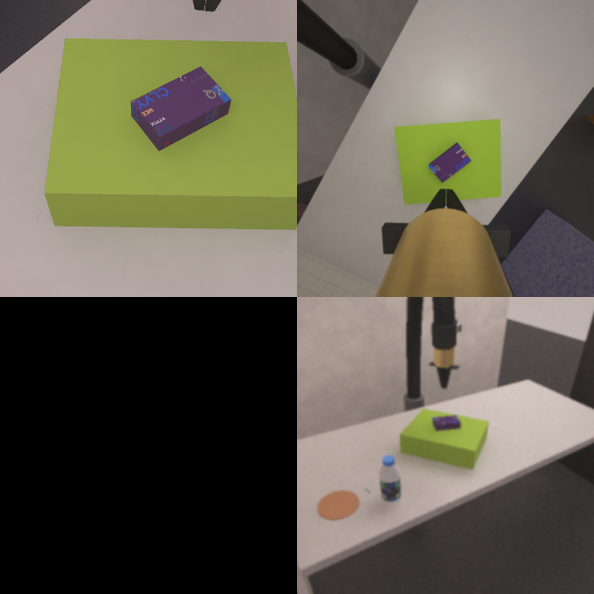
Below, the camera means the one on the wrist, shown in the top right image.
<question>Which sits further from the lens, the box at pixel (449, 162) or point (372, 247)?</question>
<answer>point (372, 247)</answer>
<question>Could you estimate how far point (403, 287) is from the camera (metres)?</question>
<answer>around 0.04 metres</answer>
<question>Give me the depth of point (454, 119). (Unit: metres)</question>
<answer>around 0.35 metres</answer>
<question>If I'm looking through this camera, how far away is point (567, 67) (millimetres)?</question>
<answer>around 333 millimetres</answer>
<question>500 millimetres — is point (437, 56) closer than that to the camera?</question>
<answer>yes</answer>
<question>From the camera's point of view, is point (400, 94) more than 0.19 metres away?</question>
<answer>yes</answer>
